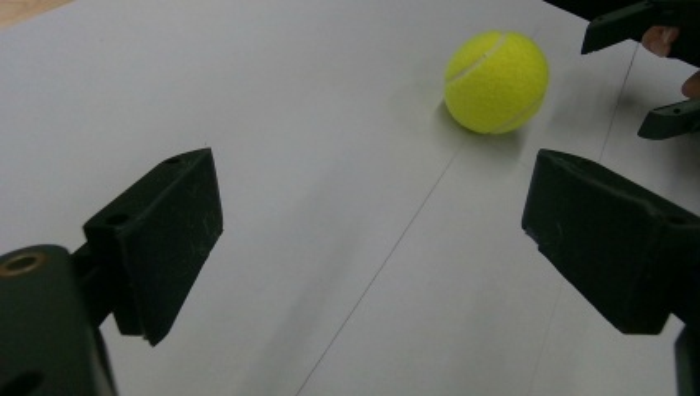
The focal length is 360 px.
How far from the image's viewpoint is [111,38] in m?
0.254

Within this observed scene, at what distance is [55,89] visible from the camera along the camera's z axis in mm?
222

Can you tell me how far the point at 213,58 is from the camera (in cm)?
25.9

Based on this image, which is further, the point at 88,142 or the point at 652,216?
the point at 88,142

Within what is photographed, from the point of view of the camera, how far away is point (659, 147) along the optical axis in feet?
0.963

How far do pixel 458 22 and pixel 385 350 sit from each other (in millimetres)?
315

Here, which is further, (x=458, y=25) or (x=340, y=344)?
(x=458, y=25)

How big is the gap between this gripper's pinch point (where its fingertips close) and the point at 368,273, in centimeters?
9.5

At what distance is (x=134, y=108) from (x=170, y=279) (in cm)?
19.4

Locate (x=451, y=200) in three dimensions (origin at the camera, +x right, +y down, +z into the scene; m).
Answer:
(0.064, 0.001, 0.228)

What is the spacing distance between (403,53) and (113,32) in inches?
8.74

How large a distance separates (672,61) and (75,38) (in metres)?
0.548

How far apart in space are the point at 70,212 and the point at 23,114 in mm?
79

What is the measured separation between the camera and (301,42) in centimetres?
28.7

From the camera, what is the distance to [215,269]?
0.585ft

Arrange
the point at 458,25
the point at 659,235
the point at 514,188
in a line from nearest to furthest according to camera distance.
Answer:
the point at 659,235 → the point at 514,188 → the point at 458,25

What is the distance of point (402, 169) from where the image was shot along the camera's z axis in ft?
0.770

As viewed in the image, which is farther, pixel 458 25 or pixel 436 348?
pixel 458 25

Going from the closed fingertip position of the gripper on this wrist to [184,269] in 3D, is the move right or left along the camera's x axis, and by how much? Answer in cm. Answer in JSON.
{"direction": "left", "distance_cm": 4.2}

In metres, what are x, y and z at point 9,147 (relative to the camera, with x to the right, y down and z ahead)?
(-0.187, -0.028, 0.196)

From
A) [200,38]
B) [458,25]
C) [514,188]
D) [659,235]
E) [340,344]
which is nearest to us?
[659,235]

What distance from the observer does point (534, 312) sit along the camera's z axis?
196mm

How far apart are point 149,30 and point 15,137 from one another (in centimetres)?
11.8

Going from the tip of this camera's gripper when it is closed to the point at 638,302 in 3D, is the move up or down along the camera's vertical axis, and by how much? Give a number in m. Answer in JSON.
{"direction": "down", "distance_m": 0.024}

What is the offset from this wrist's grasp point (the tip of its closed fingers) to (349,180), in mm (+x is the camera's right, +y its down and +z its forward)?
(-5, -6, 115)

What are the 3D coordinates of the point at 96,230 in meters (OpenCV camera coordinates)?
(-0.044, 0.006, 0.062)

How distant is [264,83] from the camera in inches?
10.04
